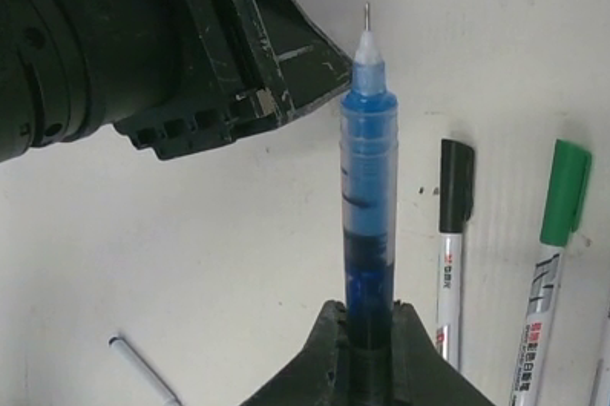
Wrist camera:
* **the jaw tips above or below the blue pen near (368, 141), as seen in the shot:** below
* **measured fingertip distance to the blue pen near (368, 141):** 64mm
